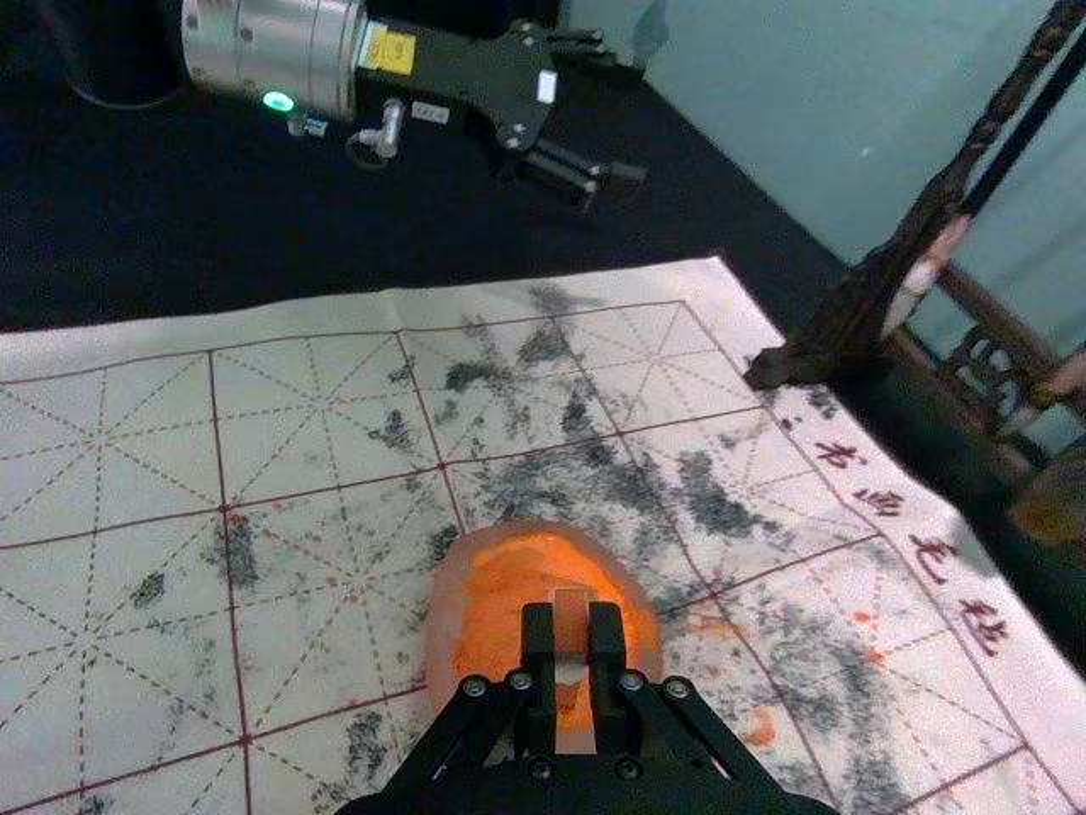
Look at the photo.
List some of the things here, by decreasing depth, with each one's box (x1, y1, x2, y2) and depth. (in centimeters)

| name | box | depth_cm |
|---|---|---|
| calligraphy brush | [881, 29, 1086, 340] | 32.4 |
| white calligraphy practice cloth | [0, 258, 1086, 815] | 28.1 |
| orange paint dish | [426, 521, 662, 752] | 27.0 |

